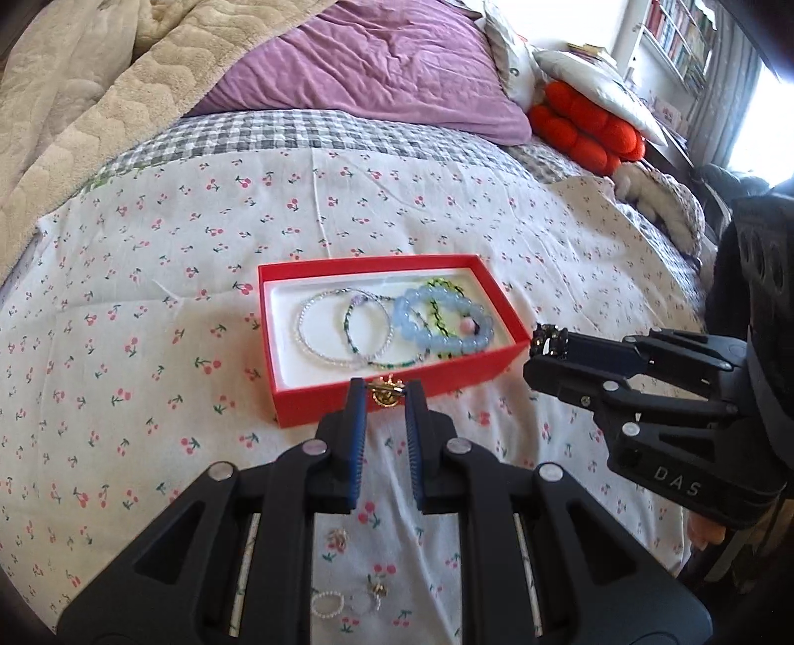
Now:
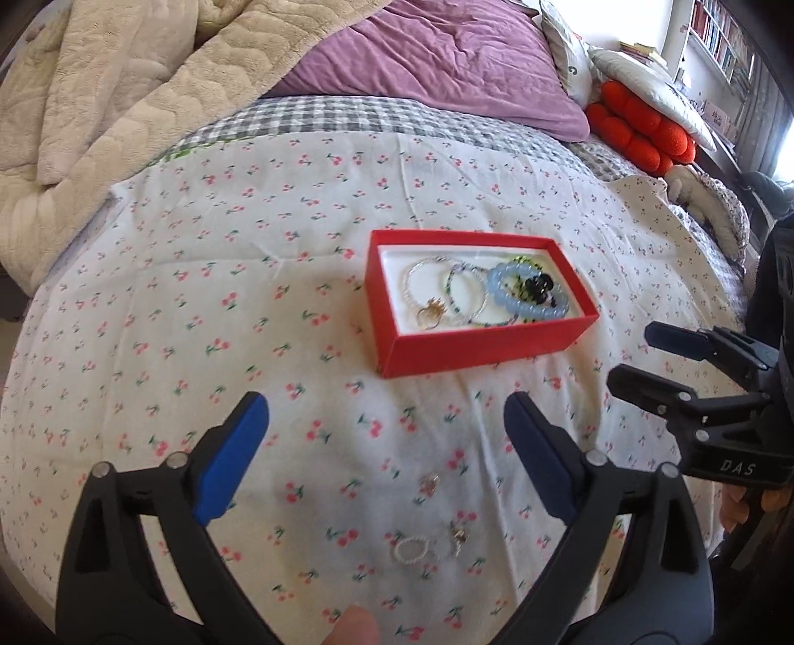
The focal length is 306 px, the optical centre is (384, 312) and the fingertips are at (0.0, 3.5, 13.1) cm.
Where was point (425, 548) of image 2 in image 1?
[341, 603]
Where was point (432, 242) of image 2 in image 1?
[329, 272]
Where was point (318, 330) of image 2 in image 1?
[211, 378]
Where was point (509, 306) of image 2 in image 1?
[419, 340]
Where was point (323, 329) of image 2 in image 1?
[216, 376]
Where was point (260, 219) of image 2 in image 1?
[163, 254]
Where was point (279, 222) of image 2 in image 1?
[181, 256]
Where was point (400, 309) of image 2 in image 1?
[287, 354]
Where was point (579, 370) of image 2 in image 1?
[512, 400]
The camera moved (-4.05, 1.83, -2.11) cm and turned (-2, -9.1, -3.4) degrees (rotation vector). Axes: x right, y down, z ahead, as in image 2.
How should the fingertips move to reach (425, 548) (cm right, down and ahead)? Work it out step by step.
Match in image 1: (341, 603)
Lens distortion: too large to triangulate
Estimated depth ~ 14.5 cm
Right of the camera ~ 2.5 cm
Down from the camera ~ 14.4 cm
Offset = (right, down, depth) - fingertips = (2.5, 14.4, 14.5) - (0.0, 3.5, 13.1) = (2.5, 10.9, 1.4) cm
Would the fingertips close on that exact spot? no
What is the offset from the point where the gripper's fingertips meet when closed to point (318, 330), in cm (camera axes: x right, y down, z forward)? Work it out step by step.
Match in image 1: (211, 378)
Lens distortion: too large to triangulate
Estimated depth ~ 21.2 cm
Right of the camera = (x - centre x) * depth / focal length = (318 - 384) * 21.2 / 306 = -4.6 cm
Down from the camera = (y - centre y) * depth / focal length = (330 - 312) * 21.2 / 306 = 1.2 cm
Offset = (right, down, depth) - fingertips = (-4.6, 1.2, 21.2) - (0.0, 3.5, 13.1) = (-4.6, -2.3, 8.1) cm
Would the fingertips close on that exact spot? no
